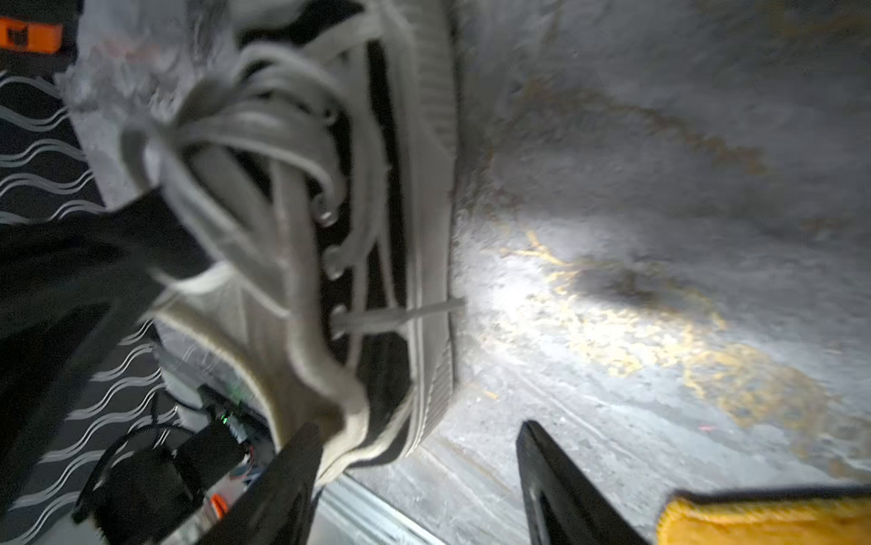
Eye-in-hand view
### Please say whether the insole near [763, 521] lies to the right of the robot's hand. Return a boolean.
true

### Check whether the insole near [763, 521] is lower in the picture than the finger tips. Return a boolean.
true

